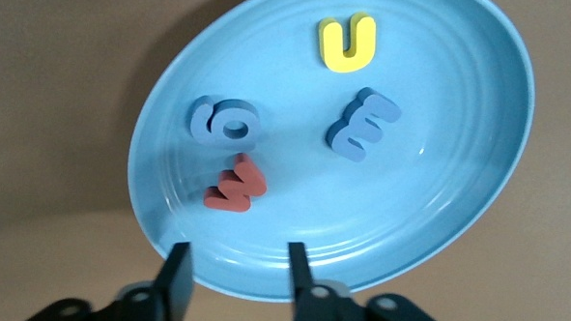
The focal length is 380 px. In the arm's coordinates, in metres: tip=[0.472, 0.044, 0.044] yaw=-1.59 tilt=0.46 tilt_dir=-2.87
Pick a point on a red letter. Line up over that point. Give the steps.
Red letter: pixel (238, 189)
Spot straight below the gripper: (231, 199)
Error right in the picture ≈ 0.004 m
Error up in the picture ≈ 0.006 m
Picture right, in the arm's axes = (cos(yaw), sin(yaw)) = (cos(-1.59), sin(-1.59)) = (-0.019, -1.000)
Picture up, in the arm's axes = (-sin(yaw), cos(yaw)) = (1.000, -0.019)
Move = error right × picture right + error up × picture up = 0.004 × (-0.019, -1.000) + 0.006 × (1.000, -0.019) = (0.006, -0.004) m
New position = tip + move = (0.472, 0.044) + (0.006, -0.004) = (0.478, 0.040) m
Length of the move = √(0.006² + (-0.004)²) = 0.007 m
Lined up to begin with (within 0.02 m)? 0.007 < 0.02, so yes
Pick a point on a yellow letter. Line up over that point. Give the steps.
Yellow letter: pixel (345, 63)
Spot straight below the gripper: (231, 199)
Error right in the picture ≈ 0.054 m
Error up in the picture ≈ 0.073 m
Picture right, in the arm's axes = (cos(yaw), sin(yaw)) = (cos(-1.59), sin(-1.59)) = (-0.019, -1.000)
Picture up, in the arm's axes = (-sin(yaw), cos(yaw)) = (1.000, -0.019)
Move = error right × picture right + error up × picture up = 0.054 × (-0.019, -1.000) + 0.073 × (1.000, -0.019) = (0.072, -0.055) m
New position = tip + move = (0.472, 0.044) + (0.072, -0.055) = (0.544, -0.011) m
Length of the move = √(0.072² + (-0.055)²) = 0.091 m
Lined up to begin with (within 0.02 m)? 0.091 ≥ 0.02, so no
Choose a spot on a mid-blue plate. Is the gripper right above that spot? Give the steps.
Mid-blue plate: pixel (436, 200)
Spot straight below the gripper: (231, 199)
Error right in the picture ≈ 0.119 m
Error up in the picture ≈ -0.019 m
Picture right, in the arm's axes = (cos(yaw), sin(yaw)) = (cos(-1.59), sin(-1.59)) = (-0.019, -1.000)
Picture up, in the arm's axes = (-sin(yaw), cos(yaw)) = (1.000, -0.019)
Move = error right × picture right + error up × picture up = 0.119 × (-0.019, -1.000) + (-0.019) × (1.000, -0.019) = (-0.021, -0.119) m
New position = tip + move = (0.472, 0.044) + (-0.021, -0.119) = (0.451, -0.075) m
Length of the move = √((-0.021)² + (-0.119)²) = 0.121 m
Lined up (within 0.02 m)? 0.121 ≥ 0.02, so no
